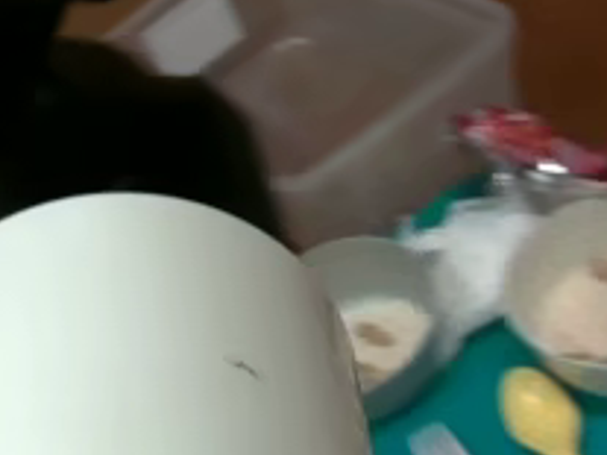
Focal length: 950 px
[request] Estimate the camera's range to the surface at x=532, y=36. Answer in inches. Format: JSON
[reply] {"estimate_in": 30.6}
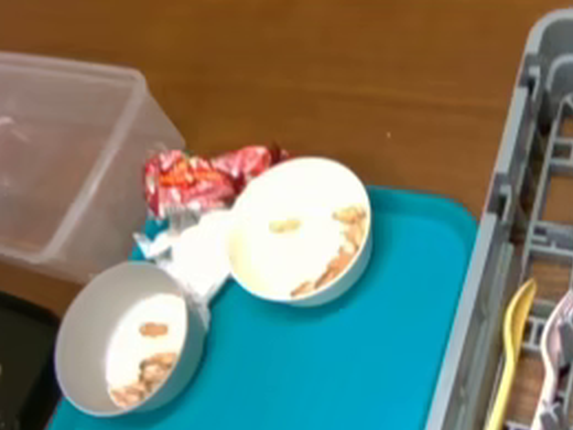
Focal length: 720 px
[request] Estimate the camera's range to the surface at x=42, y=411. Answer in inches. Format: JSON
[reply] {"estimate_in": 24.1}
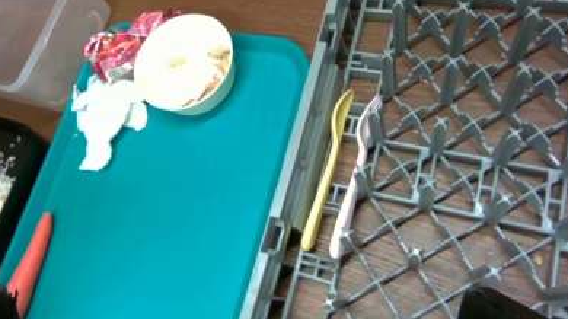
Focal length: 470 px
[request] Estimate the camera's range to the surface at x=373, y=280. Answer in inches. Format: JSON
[reply] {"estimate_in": 17.1}
